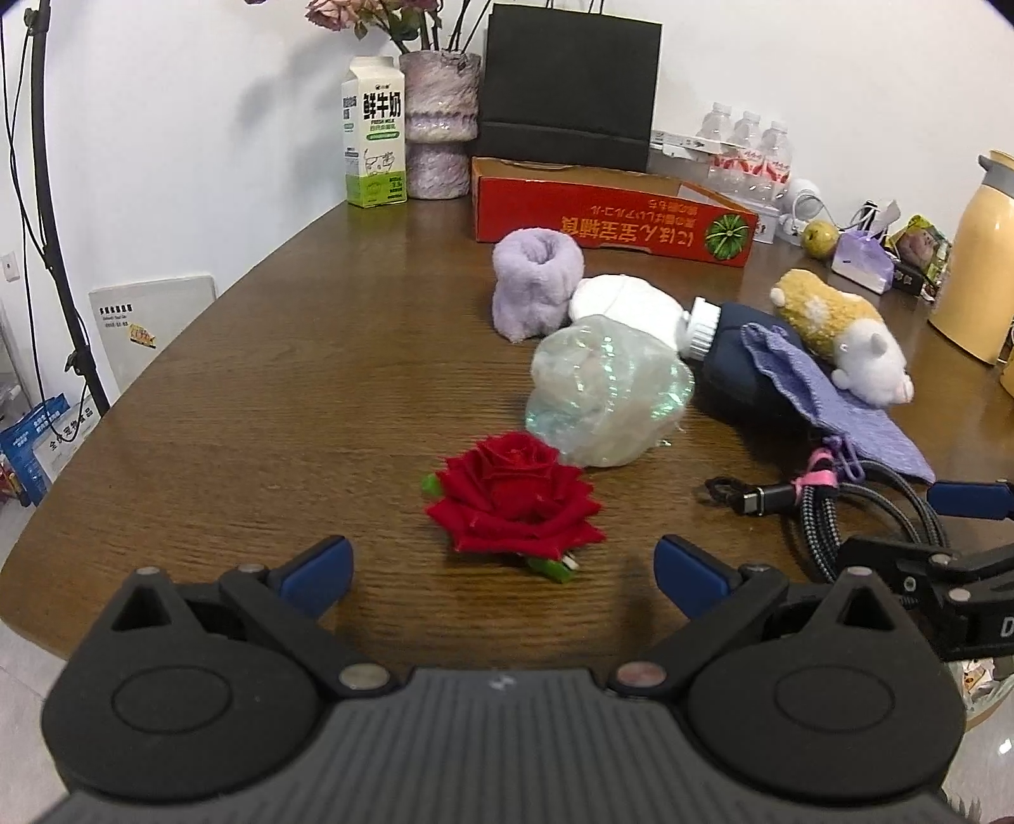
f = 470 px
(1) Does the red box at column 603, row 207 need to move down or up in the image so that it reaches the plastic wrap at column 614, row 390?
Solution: Down.
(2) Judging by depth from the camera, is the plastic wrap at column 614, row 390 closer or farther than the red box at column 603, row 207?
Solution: Closer.
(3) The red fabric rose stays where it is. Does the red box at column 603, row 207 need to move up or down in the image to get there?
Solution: Down.
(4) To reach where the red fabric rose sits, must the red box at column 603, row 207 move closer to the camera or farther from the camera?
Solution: Closer.
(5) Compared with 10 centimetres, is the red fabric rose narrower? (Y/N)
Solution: Y.
